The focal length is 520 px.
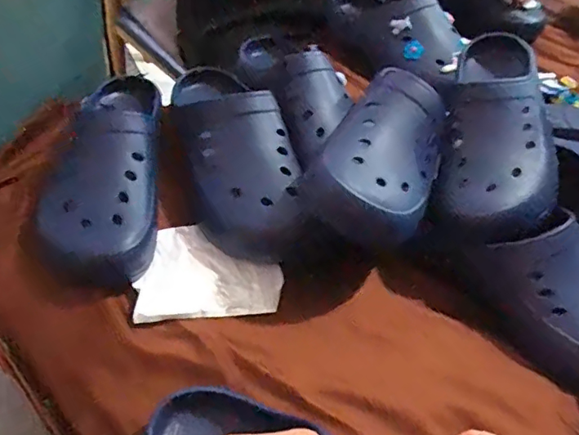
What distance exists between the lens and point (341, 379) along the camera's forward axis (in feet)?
1.51

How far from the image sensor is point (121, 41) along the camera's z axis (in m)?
1.28

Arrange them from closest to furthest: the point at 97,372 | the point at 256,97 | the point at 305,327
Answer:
1. the point at 97,372
2. the point at 305,327
3. the point at 256,97

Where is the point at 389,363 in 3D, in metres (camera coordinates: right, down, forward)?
(0.090, 0.132, 0.472)

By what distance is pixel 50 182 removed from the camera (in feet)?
1.77

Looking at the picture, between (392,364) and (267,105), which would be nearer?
(392,364)

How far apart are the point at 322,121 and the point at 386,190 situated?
0.16 metres

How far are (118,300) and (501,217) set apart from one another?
0.36 m

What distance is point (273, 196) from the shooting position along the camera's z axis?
50.2 centimetres

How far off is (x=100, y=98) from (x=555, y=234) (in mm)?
528

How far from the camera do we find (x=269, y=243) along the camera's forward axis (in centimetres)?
51.2

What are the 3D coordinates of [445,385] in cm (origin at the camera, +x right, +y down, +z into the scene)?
(13.8, 14.9, 46.5)

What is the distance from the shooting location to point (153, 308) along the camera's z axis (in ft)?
1.51

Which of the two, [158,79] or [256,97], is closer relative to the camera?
[256,97]

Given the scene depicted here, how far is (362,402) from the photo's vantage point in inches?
17.63

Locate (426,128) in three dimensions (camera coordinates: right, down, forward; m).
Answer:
(0.133, -0.086, 0.510)

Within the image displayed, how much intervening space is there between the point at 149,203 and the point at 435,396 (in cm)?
31.4

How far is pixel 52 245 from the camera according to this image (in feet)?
1.55

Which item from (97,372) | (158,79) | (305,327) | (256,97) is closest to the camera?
(97,372)

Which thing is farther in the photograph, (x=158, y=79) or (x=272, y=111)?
(x=158, y=79)

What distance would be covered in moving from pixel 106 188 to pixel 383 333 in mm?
296

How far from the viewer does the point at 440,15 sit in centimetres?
76.6

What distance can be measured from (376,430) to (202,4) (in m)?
0.86
